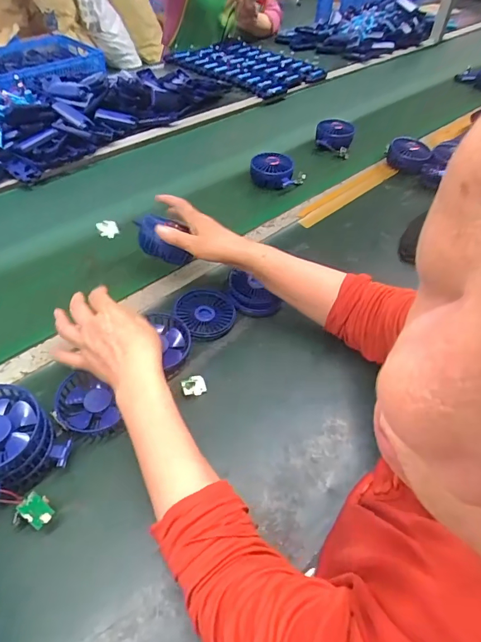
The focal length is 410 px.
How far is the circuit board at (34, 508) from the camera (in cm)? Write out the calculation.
Opposite edges: (17, 505), (53, 516)
Physical size ≈ 3.7 cm
Size in pixels = √((53 − 17)² + (516 − 505)²) = 38 px
Distance = focal length × physical size / size in pixels = 410 × 3.7 / 38 = 39.9 cm
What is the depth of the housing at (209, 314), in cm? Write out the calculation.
Opposite edges: (173, 314), (236, 314)
Physical size ≈ 9.4 cm
Size in pixels = 236 − 173 = 63 px
Distance = focal length × physical size / size in pixels = 410 × 9.4 / 63 = 61.2 cm
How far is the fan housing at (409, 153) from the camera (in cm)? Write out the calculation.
Opposite edges: (385, 155), (432, 155)
Physical size ≈ 10.3 cm
Size in pixels = 432 − 385 = 47 px
Distance = focal length × physical size / size in pixels = 410 × 10.3 / 47 = 89.9 cm
